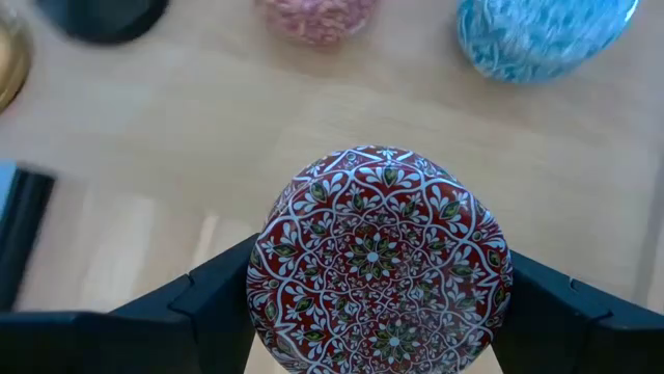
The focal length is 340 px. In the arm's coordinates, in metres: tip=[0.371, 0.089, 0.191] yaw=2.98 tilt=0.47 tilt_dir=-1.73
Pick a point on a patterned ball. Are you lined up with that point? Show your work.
Patterned ball: at (379, 275)
Where the gripper would land: (366, 248)
Offset right in the picture ~ 0.000 m
Offset up in the picture ~ -0.004 m
Picture right, in the arm's axes = (cos(yaw), sin(yaw)) = (cos(2.98), sin(2.98)) = (-0.987, 0.161)
Picture up, in the arm's axes = (-sin(yaw), cos(yaw)) = (-0.161, -0.987)
Move = offset right * picture right + offset up * picture up = 0.000 * (-0.987, 0.161) + (-0.004) * (-0.161, -0.987) = (0.001, 0.004) m
New position = tip + move = (0.371, 0.089) + (0.001, 0.004) = (0.372, 0.093) m
Distance to move = sqrt(0.001**2 + 0.004**2) = 0.004 m
Lined up (within 0.02 m)? 0.004 < 0.02, so yes
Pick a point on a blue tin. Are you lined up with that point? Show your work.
Blue tin: at (529, 39)
Where the gripper would land: (366, 248)
Offset right in the picture ~ 0.063 m
Offset up in the picture ~ 0.076 m
Picture right, in the arm's axes = (cos(yaw), sin(yaw)) = (cos(2.98), sin(2.98)) = (-0.987, 0.161)
Picture up, in the arm's axes = (-sin(yaw), cos(yaw)) = (-0.161, -0.987)
Move = offset right * picture right + offset up * picture up = 0.063 * (-0.987, 0.161) + 0.076 * (-0.161, -0.987) = (-0.074, -0.065) m
New position = tip + move = (0.371, 0.089) + (-0.074, -0.065) = (0.297, 0.024) m
Distance to move = sqrt((-0.074)**2 + (-0.065)**2) = 0.098 m
Lined up (within 0.02 m)? 0.098 >= 0.02, so no
